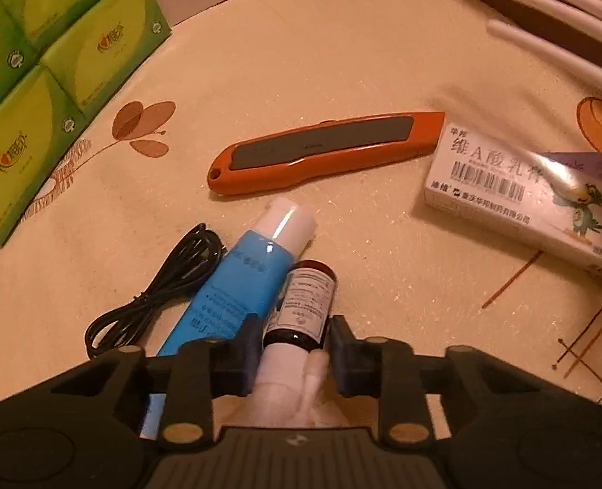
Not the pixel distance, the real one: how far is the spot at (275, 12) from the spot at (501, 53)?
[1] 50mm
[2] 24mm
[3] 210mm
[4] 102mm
3
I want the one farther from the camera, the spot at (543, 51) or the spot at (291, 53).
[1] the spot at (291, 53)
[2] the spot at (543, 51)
1
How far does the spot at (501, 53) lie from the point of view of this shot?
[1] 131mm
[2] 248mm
2
